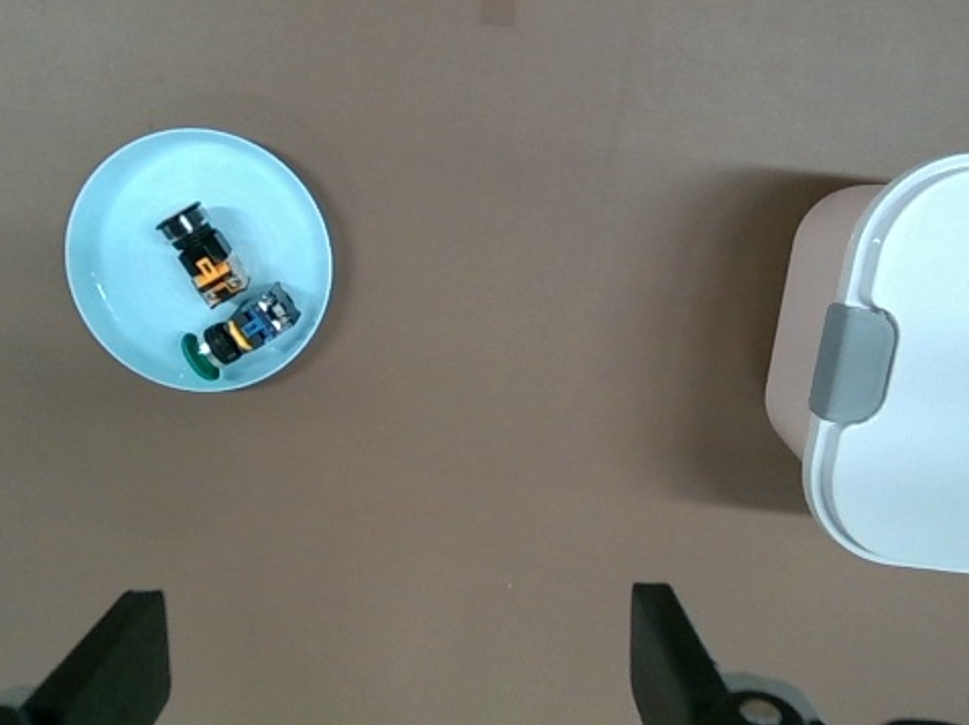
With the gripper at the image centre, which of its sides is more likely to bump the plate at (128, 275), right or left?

Left.

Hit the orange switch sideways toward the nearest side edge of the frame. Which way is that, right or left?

Left.

